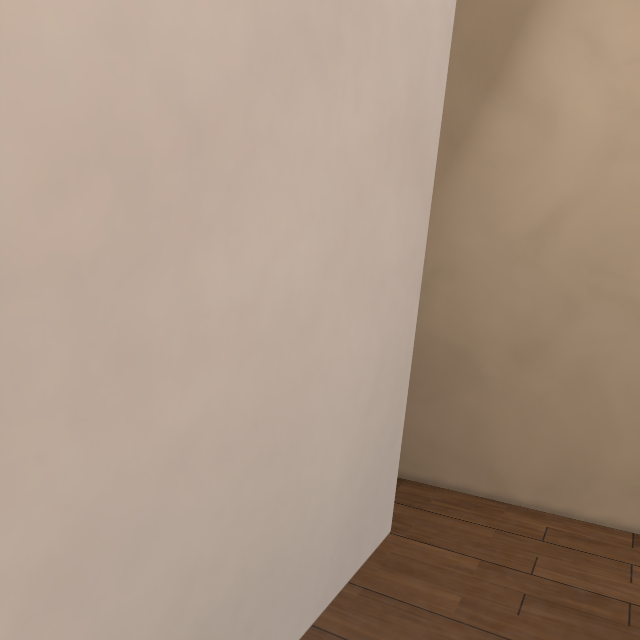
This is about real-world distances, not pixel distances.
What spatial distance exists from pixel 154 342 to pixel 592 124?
1.876 m

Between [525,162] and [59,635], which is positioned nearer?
[59,635]

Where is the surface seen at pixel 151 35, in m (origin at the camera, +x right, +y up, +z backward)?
(-0.050, 0.085, -0.164)

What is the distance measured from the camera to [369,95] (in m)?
0.288

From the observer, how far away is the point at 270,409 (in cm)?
25.9

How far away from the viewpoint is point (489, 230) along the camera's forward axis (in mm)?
1914

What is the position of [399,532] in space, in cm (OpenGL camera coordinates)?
(26.6, -71.0, -183.2)

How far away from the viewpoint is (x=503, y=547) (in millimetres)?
1741

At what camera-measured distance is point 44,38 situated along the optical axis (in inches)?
5.39

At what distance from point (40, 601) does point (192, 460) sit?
0.222 feet

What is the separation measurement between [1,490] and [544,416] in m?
1.984

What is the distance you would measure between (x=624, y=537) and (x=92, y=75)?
2.103m

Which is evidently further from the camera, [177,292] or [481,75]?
[481,75]

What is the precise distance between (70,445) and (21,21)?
0.376 feet

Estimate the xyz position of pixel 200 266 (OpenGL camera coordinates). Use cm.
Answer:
(-4.4, 2.0, -20.0)

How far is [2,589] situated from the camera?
154mm

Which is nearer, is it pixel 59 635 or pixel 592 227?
pixel 59 635

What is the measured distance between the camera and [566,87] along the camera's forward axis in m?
1.731

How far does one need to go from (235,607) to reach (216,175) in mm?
202

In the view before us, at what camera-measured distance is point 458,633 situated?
137.2 centimetres

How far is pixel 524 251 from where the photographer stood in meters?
1.865

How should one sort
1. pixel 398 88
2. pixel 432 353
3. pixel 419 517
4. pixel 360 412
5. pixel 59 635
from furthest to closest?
pixel 432 353 → pixel 419 517 → pixel 360 412 → pixel 398 88 → pixel 59 635

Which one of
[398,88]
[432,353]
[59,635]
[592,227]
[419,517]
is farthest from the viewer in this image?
[432,353]
